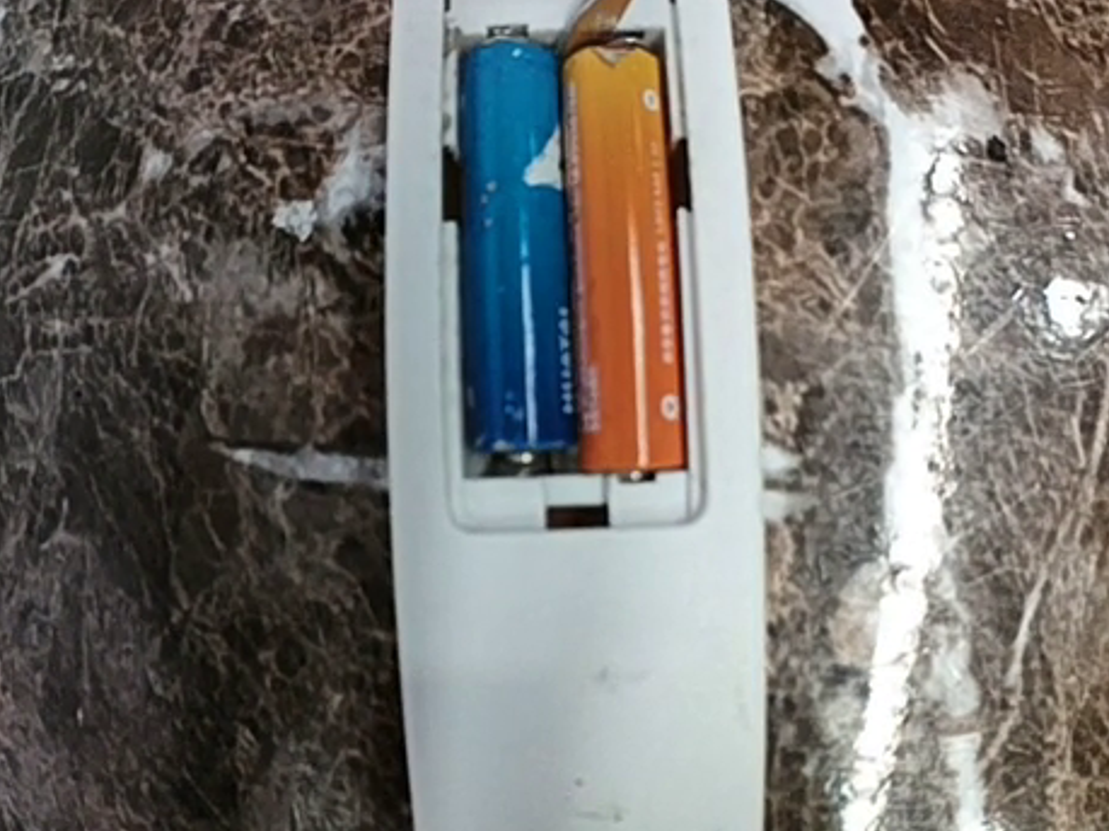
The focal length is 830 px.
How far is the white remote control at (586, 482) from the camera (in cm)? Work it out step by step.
Physical size ≈ 3.5 cm
Opposite edges: (389, 489), (760, 477)
Size in pixels = √((760 − 389)² + (489 − 477)²) = 371 px
Distance from the camera = focal length × physical size ÷ size in pixels = 830 × 3.5 ÷ 371 = 7.8 cm
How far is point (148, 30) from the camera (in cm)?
10.1
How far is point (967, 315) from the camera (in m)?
0.094
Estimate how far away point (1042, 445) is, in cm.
9.3
